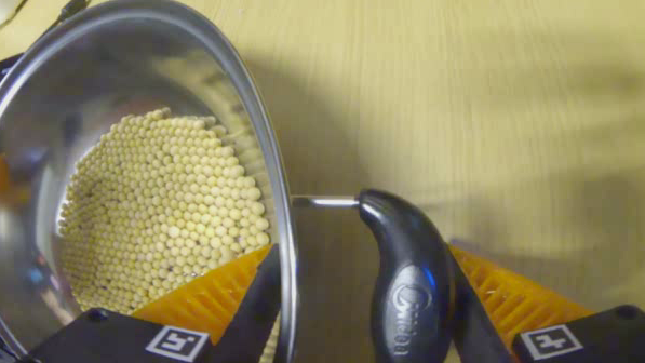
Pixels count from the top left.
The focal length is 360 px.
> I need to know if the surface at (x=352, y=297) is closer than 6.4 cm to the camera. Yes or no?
no
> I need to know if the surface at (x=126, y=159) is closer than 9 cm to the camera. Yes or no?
no
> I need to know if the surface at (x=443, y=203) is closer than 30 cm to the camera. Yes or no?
yes
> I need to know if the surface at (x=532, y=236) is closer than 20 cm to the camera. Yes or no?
yes
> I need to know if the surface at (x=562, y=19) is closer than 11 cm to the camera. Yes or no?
no
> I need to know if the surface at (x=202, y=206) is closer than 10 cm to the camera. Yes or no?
no
